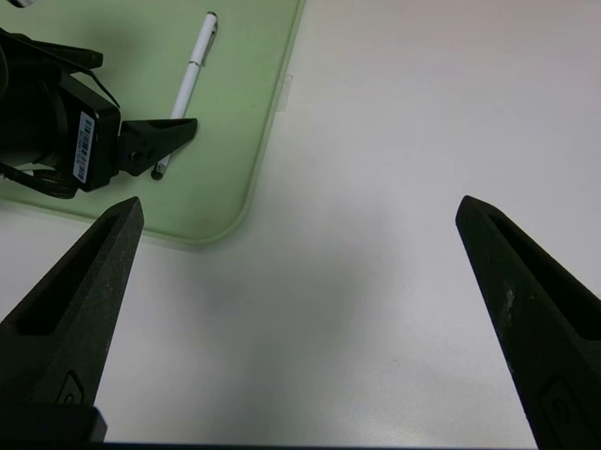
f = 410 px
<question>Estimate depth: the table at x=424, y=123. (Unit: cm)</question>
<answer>approximately 28.2 centimeters</answer>
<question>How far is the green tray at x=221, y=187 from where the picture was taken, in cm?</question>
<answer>approximately 27.7 centimeters</answer>
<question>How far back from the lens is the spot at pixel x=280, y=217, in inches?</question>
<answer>approximately 10.6 inches</answer>
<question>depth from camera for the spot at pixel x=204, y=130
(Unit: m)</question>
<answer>approximately 0.290 meters</answer>
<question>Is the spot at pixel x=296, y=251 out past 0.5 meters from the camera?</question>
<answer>no</answer>
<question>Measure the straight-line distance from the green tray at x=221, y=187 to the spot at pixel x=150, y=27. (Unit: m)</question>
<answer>approximately 0.157 meters</answer>
